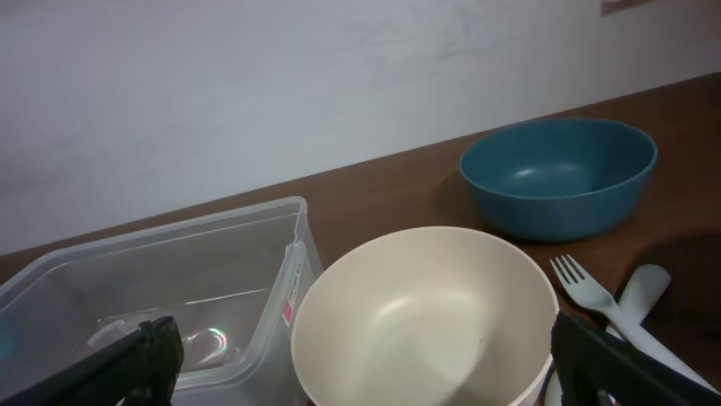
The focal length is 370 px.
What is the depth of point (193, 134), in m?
0.636
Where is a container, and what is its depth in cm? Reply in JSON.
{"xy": [219, 270], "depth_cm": 39.5}
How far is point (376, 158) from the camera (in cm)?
65.1
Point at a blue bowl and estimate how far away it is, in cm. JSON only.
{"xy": [557, 170], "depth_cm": 42.5}
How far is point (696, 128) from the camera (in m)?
0.428
